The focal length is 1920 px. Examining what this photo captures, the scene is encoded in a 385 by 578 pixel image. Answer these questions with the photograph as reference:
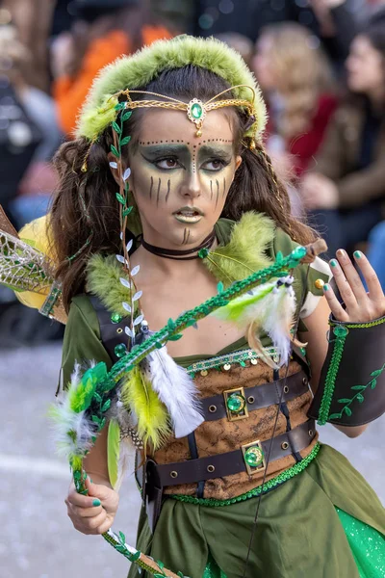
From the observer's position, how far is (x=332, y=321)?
12.4ft

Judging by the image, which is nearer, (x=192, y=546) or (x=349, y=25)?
(x=192, y=546)

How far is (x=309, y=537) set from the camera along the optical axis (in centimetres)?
375

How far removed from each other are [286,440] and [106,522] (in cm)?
44

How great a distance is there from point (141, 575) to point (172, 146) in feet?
3.02

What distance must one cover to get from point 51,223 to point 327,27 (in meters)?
7.47

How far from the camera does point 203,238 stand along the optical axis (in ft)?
13.2

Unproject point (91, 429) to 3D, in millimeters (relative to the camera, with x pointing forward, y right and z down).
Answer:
(3523, -185, 257)

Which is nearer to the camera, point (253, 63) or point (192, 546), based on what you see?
point (192, 546)

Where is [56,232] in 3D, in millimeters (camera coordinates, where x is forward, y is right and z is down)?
(4359, -310, -128)

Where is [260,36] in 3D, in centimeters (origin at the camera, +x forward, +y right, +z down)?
(1188, 42, -157)

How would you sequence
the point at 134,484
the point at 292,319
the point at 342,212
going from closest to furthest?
the point at 292,319, the point at 134,484, the point at 342,212

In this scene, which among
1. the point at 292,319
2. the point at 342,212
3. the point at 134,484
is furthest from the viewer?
the point at 342,212

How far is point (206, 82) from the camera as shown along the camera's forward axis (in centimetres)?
386

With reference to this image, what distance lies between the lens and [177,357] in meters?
3.88

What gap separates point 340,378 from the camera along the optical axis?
3873mm

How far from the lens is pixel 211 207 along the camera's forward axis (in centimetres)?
384

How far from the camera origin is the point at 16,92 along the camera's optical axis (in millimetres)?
12180

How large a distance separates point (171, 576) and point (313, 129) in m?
7.40

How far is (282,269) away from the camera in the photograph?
3131mm

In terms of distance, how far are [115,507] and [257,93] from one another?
93 cm

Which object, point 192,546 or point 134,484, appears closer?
point 192,546

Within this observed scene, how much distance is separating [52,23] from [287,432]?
9217 mm
